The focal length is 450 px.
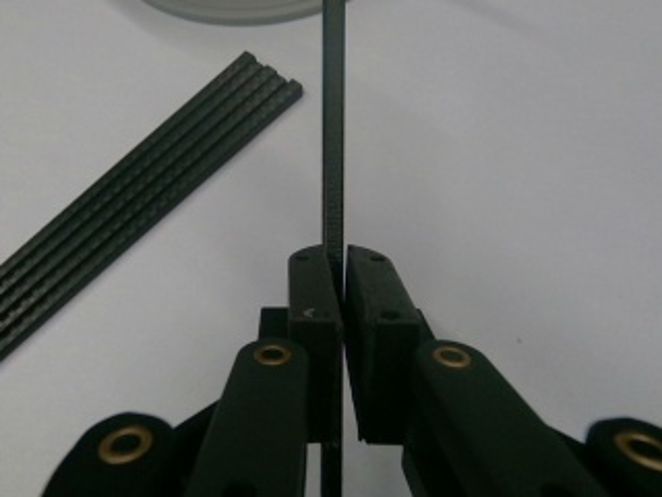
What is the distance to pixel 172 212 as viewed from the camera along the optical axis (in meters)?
0.164

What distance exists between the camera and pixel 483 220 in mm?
166

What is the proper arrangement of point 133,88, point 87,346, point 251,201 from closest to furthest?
point 87,346, point 251,201, point 133,88

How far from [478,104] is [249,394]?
0.164 metres

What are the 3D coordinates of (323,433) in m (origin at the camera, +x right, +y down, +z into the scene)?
(-0.001, 0.032, 0.077)

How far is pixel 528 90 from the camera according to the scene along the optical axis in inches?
7.46

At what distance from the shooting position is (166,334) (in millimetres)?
146

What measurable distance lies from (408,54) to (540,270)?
10.5 centimetres

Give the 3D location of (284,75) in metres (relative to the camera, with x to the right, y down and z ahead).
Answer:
(-0.020, -0.074, 0.190)

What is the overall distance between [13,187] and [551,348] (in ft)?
0.665

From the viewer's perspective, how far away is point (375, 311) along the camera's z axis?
0.075m

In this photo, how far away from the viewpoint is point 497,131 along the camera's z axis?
181mm

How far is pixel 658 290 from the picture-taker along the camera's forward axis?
15.7 centimetres

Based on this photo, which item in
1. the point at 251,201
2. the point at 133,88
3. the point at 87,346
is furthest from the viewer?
the point at 133,88

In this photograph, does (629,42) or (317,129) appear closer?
(317,129)

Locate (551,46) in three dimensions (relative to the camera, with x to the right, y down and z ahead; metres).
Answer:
(0.093, -0.086, 0.199)

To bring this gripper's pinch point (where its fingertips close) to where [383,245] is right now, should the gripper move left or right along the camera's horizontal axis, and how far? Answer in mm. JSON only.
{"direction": "right", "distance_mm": 20}

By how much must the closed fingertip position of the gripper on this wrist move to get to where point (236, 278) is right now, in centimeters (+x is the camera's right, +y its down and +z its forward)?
(-3.1, 0.4, 4.1)

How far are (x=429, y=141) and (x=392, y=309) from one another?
0.118m

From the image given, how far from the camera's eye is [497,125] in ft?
0.598

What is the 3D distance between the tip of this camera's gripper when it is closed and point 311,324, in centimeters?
3.9

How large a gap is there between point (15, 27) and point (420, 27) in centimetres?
18.9

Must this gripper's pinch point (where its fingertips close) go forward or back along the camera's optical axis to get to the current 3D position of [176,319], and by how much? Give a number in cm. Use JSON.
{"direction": "forward", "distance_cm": 3.5}

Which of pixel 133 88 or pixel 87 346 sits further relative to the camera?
pixel 133 88

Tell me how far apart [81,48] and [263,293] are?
0.146 m

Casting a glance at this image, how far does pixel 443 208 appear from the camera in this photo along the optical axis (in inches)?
6.58

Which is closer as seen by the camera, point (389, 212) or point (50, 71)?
point (389, 212)
